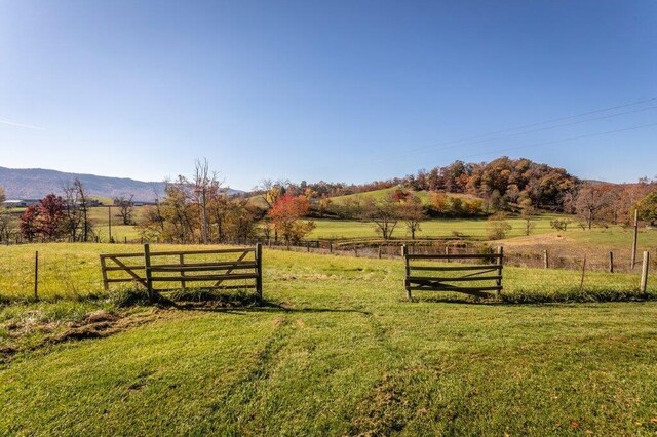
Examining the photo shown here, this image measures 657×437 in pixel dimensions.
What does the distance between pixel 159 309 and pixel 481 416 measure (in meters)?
9.07

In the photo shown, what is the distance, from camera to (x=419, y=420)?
4953 mm

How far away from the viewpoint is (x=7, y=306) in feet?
34.2

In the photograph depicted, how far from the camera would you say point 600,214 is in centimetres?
7456

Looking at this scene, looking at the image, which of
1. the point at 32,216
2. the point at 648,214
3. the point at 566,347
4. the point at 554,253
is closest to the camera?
the point at 566,347

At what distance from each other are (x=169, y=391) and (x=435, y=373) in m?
4.57

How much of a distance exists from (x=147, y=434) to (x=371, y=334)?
4806 millimetres

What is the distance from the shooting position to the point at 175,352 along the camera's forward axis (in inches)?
280

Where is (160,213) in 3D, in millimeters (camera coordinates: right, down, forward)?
(-25840, -711, 53125)

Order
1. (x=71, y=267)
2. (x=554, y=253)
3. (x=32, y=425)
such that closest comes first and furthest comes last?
(x=32, y=425) → (x=71, y=267) → (x=554, y=253)

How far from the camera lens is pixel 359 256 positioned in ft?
111

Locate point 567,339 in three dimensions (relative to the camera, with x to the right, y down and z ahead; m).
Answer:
(5.32, 2.69, 7.69)

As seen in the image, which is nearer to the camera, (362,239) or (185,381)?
(185,381)

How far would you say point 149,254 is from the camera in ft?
35.6

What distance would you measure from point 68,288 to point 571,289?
17.7 meters

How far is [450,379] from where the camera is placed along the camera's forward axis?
5.98 meters

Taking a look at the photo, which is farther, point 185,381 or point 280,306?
point 280,306

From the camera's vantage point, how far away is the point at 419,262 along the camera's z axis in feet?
104

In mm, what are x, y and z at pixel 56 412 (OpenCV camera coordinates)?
(-4125, 2955, 5242)

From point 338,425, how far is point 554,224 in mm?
73705

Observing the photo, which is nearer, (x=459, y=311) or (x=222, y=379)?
(x=222, y=379)

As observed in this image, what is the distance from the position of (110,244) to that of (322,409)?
42.4m

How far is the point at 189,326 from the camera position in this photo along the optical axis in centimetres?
871
